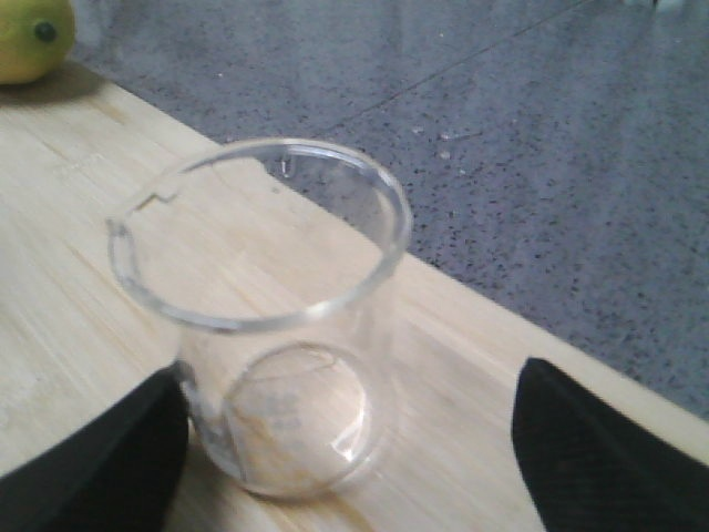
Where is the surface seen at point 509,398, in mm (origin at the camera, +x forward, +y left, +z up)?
(106, -29, -28)

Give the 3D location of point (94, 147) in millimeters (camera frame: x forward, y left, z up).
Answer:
(225, 108, 44)

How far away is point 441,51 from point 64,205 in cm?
23.8

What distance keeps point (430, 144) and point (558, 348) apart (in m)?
0.139

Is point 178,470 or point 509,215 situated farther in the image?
point 509,215

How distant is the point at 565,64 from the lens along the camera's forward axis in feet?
1.047

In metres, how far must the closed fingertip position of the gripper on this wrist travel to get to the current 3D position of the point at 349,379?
0.019

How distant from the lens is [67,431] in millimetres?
128

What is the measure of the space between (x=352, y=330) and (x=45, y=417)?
77mm

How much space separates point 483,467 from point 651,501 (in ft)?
0.175

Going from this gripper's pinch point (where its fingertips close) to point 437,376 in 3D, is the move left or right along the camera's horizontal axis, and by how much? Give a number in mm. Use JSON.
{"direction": "right", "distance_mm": 19}

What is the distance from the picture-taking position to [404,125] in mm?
271

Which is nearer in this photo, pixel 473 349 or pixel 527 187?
pixel 473 349

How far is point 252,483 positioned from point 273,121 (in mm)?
199

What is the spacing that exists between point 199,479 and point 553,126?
22.8 cm

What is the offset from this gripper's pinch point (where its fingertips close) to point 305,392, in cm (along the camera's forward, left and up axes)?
(1.5, 1.4, -0.2)

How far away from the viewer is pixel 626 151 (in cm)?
24.7

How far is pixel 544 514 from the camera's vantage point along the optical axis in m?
0.093

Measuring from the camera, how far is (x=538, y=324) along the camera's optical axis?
17.2 cm

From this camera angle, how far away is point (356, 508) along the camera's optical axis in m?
0.112

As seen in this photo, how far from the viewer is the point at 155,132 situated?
234 millimetres

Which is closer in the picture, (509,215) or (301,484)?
(301,484)

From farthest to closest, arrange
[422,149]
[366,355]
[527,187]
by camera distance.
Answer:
1. [422,149]
2. [527,187]
3. [366,355]

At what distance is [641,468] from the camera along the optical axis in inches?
2.97

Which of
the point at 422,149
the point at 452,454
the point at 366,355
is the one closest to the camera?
the point at 452,454

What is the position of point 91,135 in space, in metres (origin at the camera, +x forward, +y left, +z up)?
(0.232, 0.113, 0.050)

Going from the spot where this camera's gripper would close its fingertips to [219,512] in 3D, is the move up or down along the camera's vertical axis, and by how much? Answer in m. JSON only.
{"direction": "down", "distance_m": 0.021}
